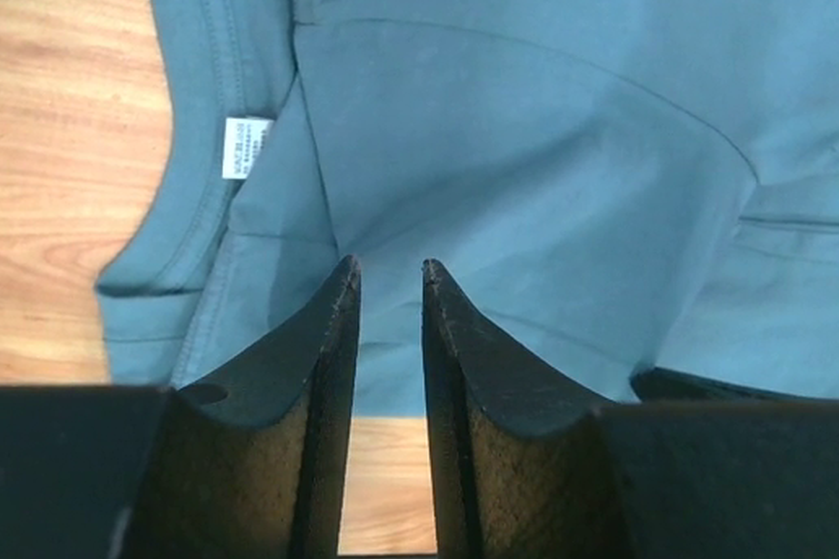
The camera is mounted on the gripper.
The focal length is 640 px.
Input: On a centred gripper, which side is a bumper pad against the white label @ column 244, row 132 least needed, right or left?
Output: Right
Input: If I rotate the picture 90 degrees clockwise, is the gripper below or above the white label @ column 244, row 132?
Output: Below
